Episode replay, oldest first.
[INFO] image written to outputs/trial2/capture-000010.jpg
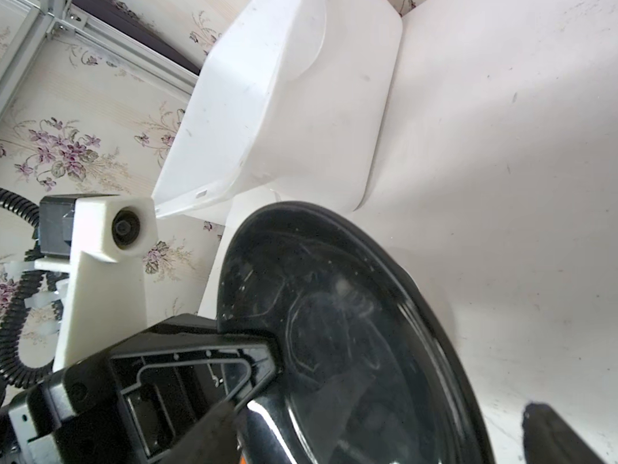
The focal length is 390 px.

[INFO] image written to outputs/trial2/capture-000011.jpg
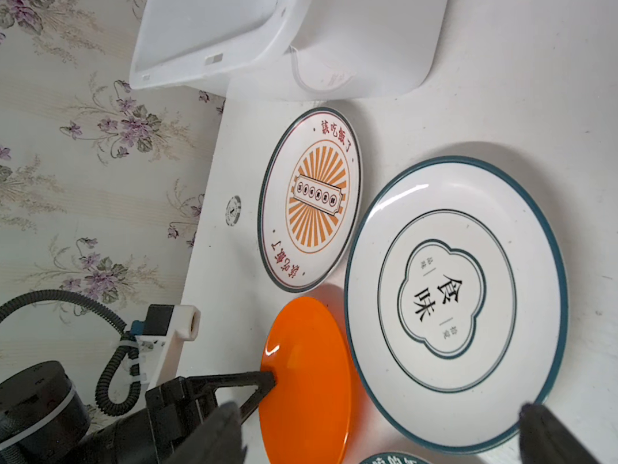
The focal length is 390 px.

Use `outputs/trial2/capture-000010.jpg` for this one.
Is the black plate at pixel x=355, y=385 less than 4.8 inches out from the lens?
nope
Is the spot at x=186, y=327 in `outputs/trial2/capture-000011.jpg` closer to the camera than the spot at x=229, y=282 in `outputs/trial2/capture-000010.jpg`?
nope
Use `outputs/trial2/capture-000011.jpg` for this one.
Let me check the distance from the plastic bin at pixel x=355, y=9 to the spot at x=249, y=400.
13.4 inches
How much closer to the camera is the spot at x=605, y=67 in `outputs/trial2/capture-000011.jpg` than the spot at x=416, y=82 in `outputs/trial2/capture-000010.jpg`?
8.6 inches
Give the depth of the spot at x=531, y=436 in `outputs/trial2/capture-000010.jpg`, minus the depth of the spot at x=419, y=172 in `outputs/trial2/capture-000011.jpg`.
-7.8 inches
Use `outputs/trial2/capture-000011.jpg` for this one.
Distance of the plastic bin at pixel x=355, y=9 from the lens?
9.3 inches
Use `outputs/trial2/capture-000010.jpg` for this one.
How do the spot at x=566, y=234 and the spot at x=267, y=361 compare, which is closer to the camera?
the spot at x=267, y=361
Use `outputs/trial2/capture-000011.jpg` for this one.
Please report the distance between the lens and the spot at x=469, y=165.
9.7 inches
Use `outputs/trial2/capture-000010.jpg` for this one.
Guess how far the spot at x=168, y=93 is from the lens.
32.9 inches
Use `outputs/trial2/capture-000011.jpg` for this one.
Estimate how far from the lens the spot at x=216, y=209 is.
24.8 inches
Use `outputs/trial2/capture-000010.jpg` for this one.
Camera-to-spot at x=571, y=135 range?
9.4 inches
